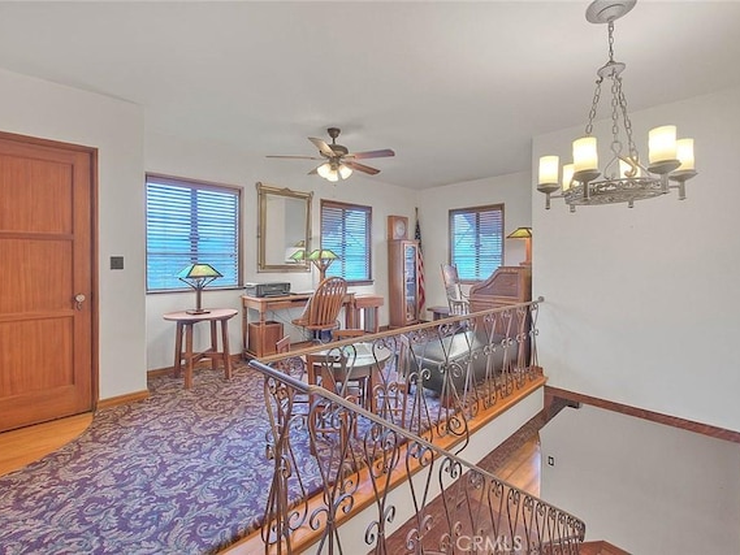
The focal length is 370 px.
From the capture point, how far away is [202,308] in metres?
4.39

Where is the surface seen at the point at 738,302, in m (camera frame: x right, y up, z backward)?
(2.91, -0.20, -2.83)

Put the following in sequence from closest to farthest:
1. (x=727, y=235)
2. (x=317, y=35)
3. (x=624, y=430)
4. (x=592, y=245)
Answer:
(x=317, y=35)
(x=727, y=235)
(x=592, y=245)
(x=624, y=430)

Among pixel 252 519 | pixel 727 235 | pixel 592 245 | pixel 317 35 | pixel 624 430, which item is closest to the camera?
pixel 252 519

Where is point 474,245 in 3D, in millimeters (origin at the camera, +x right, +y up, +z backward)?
(1828, 569, -6447)

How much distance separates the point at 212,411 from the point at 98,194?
202 centimetres

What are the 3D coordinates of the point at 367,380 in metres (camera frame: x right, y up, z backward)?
(-0.01, -0.74, -2.69)

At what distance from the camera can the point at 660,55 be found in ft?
7.94

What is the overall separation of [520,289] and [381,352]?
7.19ft

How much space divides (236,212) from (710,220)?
4855 millimetres

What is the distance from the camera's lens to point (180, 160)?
14.0ft

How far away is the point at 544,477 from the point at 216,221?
533 centimetres

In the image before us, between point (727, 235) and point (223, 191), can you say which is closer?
point (727, 235)

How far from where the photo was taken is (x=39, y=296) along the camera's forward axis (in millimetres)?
2952

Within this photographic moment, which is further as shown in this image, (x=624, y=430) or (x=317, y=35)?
(x=624, y=430)

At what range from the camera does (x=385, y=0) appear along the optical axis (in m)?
1.95

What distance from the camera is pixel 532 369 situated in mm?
3990

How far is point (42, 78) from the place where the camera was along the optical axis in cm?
287

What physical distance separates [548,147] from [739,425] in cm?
298

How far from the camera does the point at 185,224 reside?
438 cm

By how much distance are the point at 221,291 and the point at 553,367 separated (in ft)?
12.8

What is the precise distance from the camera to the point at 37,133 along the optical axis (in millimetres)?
2872

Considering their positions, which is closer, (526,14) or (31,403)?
(526,14)
